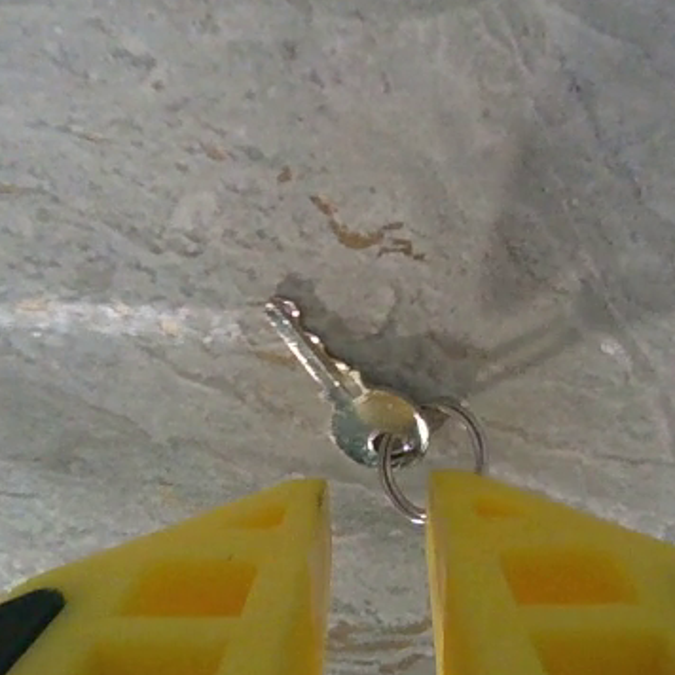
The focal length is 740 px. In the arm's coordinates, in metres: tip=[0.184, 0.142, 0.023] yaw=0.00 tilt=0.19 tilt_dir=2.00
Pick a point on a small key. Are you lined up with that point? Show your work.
Small key: pixel (370, 410)
Where the gripper would land: (385, 463)
Error right in the image ≈ -0.002 m
Error up in the image ≈ 0.008 m
Image right, in the arm's axes = (cos(yaw), sin(yaw)) = (cos(0.00), sin(0.00)) = (1.000, 0.000)
Image up, in the arm's axes = (-sin(yaw), cos(yaw)) = (0.000, 1.000)
Move = error right × image right + error up × image up = -0.002 × (1.000, 0.000) + 0.008 × (0.000, 1.000) = (-0.002, 0.008) m
New position = tip + move = (0.184, 0.142) + (-0.002, 0.008) = (0.182, 0.150) m
Length of the move = √((-0.002)² + 0.008²) = 0.008 m
Lined up (within 0.02 m)? 0.008 < 0.02, so yes
